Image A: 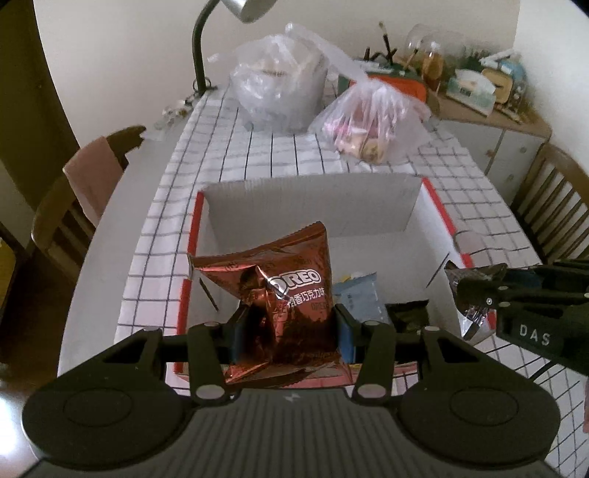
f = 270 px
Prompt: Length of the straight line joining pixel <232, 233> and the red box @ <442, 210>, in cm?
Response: 26.4

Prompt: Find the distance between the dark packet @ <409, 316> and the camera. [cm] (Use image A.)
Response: 28.2

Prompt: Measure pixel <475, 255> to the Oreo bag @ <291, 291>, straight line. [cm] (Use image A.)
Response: 36.0

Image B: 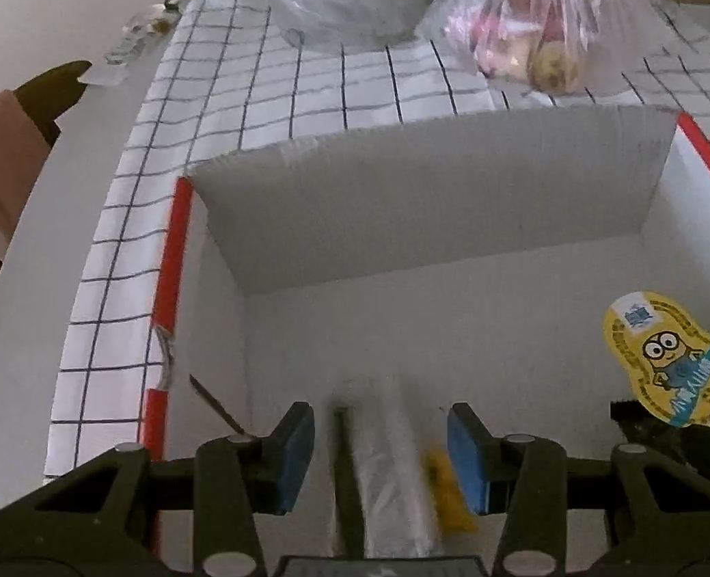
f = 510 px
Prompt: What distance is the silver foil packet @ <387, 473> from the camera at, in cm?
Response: 24.7

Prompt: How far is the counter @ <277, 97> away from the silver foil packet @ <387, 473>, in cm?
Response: 36.1

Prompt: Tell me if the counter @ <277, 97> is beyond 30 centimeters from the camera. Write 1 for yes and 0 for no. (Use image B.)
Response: 1

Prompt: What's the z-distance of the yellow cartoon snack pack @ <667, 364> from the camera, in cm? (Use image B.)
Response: 18.3

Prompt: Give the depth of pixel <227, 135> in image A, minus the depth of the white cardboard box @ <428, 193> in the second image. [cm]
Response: 30.5

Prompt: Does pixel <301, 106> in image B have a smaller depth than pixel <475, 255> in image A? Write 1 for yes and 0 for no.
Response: 0

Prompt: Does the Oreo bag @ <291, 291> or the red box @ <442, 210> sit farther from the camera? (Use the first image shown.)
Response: red box

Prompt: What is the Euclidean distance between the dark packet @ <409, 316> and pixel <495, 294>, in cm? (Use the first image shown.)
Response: 16.3

